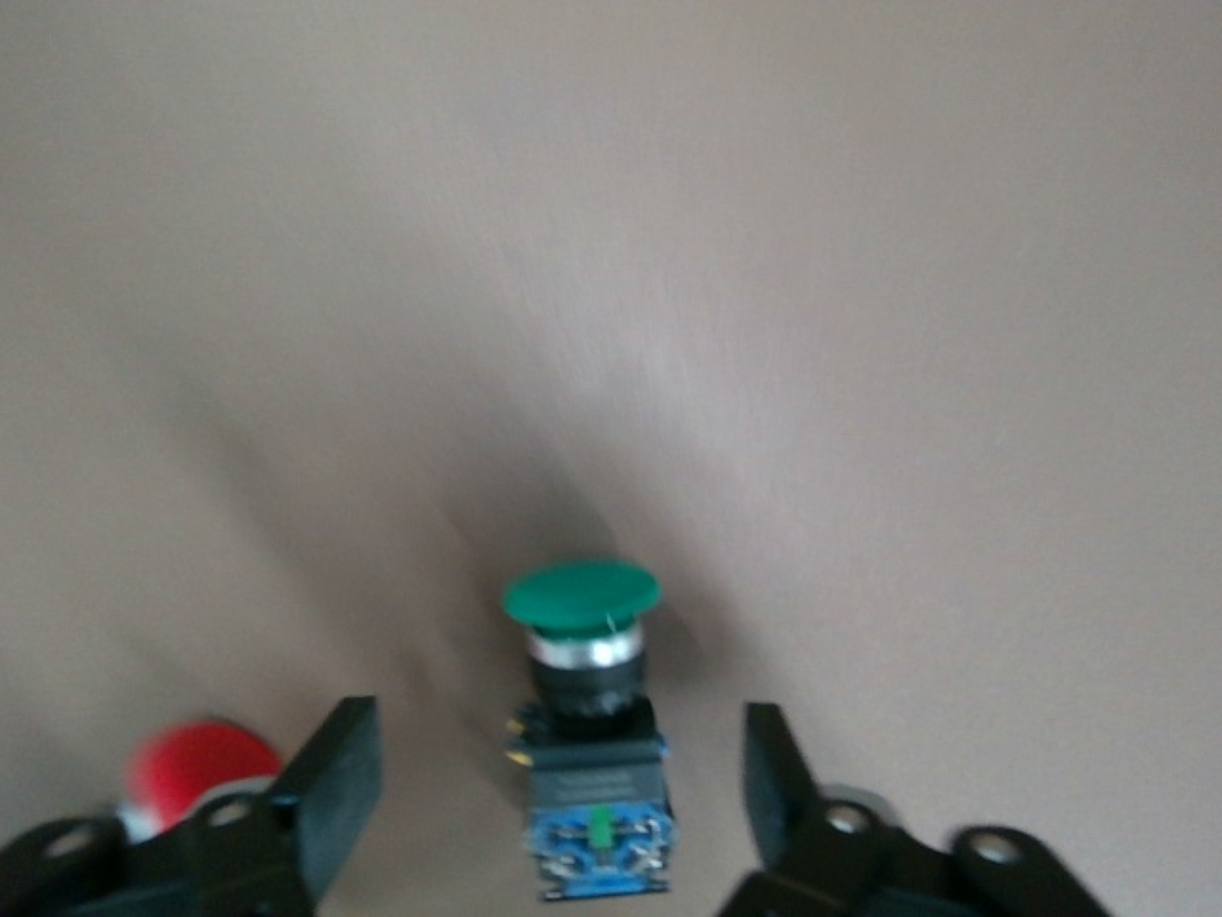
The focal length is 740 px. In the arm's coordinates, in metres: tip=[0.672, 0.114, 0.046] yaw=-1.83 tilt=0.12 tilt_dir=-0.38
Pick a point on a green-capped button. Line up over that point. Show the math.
Green-capped button: at (587, 600)
Going straight down, the gripper lands at: (570, 702)
Error right in the picture ≈ 0.004 m
Error up in the picture ≈ 0.024 m
Picture right, in the arm's axes = (cos(yaw), sin(yaw)) = (cos(-1.83), sin(-1.83)) = (-0.256, -0.967)
Picture up, in the arm's axes = (-sin(yaw), cos(yaw)) = (0.967, -0.256)
Move = error right × picture right + error up × picture up = 0.004 × (-0.256, -0.967) + 0.024 × (0.967, -0.256) = (0.022, -0.010) m
New position = tip + move = (0.672, 0.114) + (0.022, -0.010) = (0.694, 0.104) m
Distance to move = √(0.022² + (-0.010)²) = 0.024 m
Lined up before the move (within 0.02 m)? 0.024 ≥ 0.02, so no
